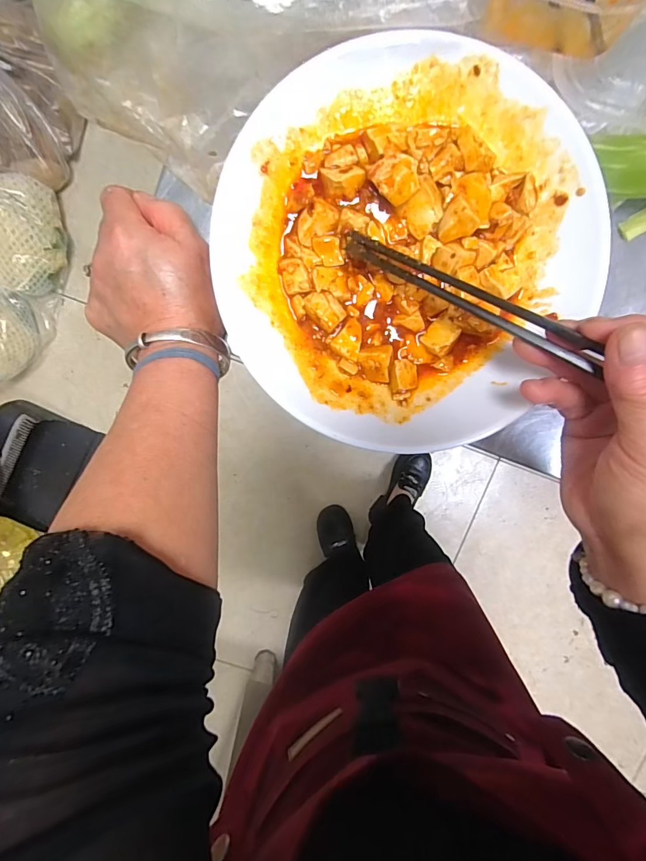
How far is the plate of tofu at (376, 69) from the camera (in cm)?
23.3
